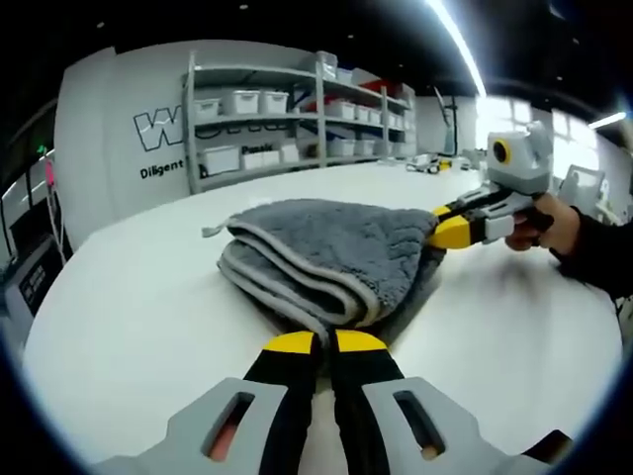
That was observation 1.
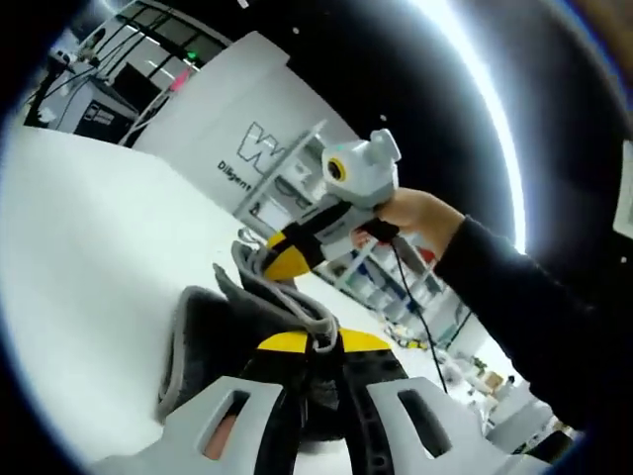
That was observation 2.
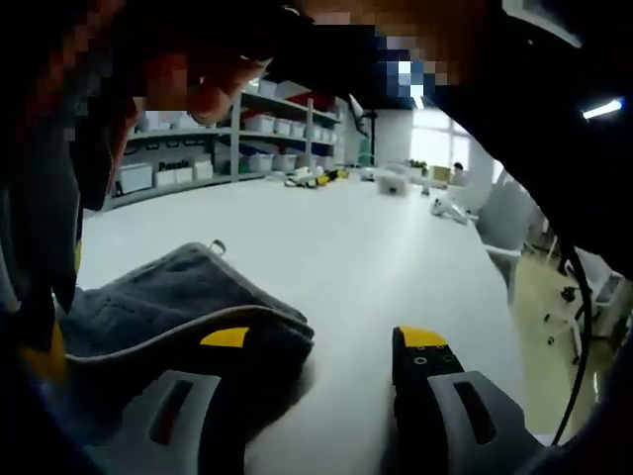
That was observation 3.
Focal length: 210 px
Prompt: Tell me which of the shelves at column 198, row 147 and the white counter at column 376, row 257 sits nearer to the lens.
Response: The white counter

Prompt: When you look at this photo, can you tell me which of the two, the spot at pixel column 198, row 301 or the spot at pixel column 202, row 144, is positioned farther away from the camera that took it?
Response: The spot at pixel column 202, row 144

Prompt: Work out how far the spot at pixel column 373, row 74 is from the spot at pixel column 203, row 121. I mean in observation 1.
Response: Around 12.9 ft

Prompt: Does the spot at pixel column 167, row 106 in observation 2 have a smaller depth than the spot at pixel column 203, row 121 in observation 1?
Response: No

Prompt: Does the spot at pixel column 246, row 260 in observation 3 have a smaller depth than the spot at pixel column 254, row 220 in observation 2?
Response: Yes

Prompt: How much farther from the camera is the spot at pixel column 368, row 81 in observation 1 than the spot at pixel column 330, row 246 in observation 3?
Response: 10.5 ft

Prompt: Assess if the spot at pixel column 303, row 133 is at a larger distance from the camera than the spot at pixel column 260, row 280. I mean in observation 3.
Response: Yes

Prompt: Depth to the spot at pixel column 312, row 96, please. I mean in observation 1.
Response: Around 8.9 ft

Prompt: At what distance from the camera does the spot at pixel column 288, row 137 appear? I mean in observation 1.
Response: Around 8.9 ft

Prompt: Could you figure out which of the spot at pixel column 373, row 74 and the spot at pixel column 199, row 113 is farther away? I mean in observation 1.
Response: The spot at pixel column 373, row 74

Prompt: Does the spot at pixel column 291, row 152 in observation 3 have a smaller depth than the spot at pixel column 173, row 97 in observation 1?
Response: No

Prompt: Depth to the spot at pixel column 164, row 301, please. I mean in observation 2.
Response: Around 0.6 ft

